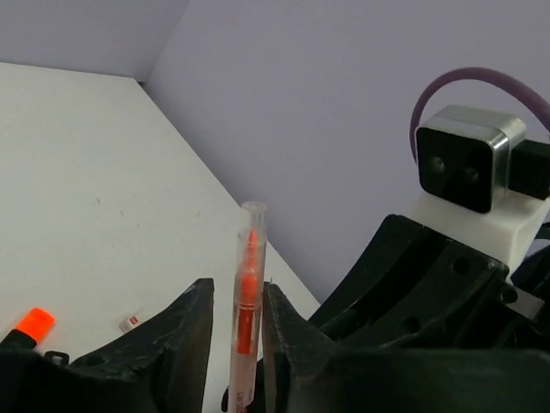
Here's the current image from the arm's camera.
Query: Say whether the arm needs to shift left or right to align with the orange-capped highlighter at [35, 324]. Tell me briefly.
Result: I'd say left.
Query: How far does the arm still need to advance before the fingertips are even with the orange-capped highlighter at [35, 324]? Tell me briefly.
Result: Estimated 4.2 in.
